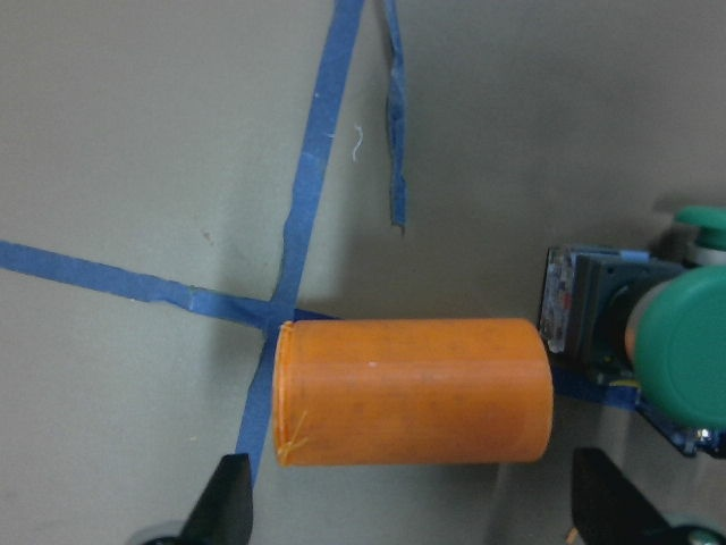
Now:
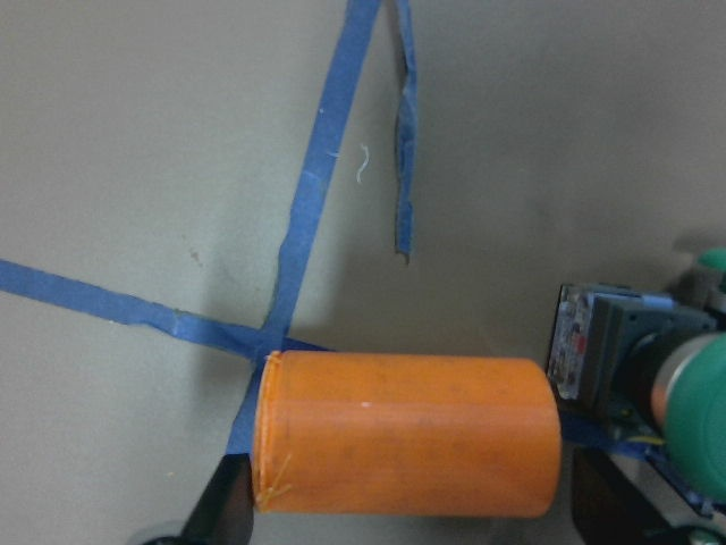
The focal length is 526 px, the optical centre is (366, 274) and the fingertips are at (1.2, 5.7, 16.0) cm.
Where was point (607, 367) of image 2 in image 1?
[589, 318]
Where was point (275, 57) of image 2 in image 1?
[271, 47]
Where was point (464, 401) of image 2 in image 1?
[462, 358]
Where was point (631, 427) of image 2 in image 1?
[613, 372]
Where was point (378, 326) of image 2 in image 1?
[380, 295]
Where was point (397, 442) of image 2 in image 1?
[403, 396]
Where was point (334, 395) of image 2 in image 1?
[343, 358]
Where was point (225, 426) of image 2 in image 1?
[241, 392]
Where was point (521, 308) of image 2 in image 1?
[512, 272]
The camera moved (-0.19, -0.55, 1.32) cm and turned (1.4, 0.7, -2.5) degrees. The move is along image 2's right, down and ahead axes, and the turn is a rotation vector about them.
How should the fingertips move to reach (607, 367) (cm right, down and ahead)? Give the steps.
Same point in image 1: (589, 318)
Lens distortion: small
Without the rotation = (589, 318) rotated by (-1.4, -0.7, 2.5) degrees = (580, 340)
Parallax in x = 580 - 607 = -27 px
Pixels from centre = 580 - 366 = 214 px
Depth = (focal length * move right - pixels from centre * move ahead) / parallax = (526 * (-0.19) - 214 * 1.32) / (-27) = (-99.94 - 282.48) / (-27) = -382.42 / (-27) = 14.2 cm
Right of the camera = (x - centre x) * depth / focal length = (607 - 366) * 14.2 / 526 = 6.5 cm
Down from the camera = (y - centre y) * depth / focal length = (367 - 274) * 14.2 / 526 = 2.5 cm
From the fingertips = (right, down, depth) - fingertips = (6.5, 2.5, 14.2) - (1.2, 5.7, 16.0) = (5.3, -3.2, -1.8) cm
Between the fingers? no
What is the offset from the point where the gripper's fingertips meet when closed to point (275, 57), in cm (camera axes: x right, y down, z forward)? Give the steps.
Same point in image 1: (271, 47)
Lens distortion: small
Without the rotation = (271, 47) rotated by (-1.4, -0.7, 2.5) degrees = (275, 58)
Parallax in y = 58 - 57 = 1 px, too small to triangulate
Estimated depth ≈ 16.6 cm
Right of the camera = (x - centre x) * depth / focal length = (275 - 366) * 16.6 / 526 = -2.9 cm
Down from the camera = (y - centre y) * depth / focal length = (57 - 274) * 16.6 / 526 = -6.8 cm
From the fingertips = (right, down, depth) - fingertips = (-2.9, -6.8, 16.6) - (1.2, 5.7, 16.0) = (-4.1, -12.5, 0.6) cm
Between the fingers? no
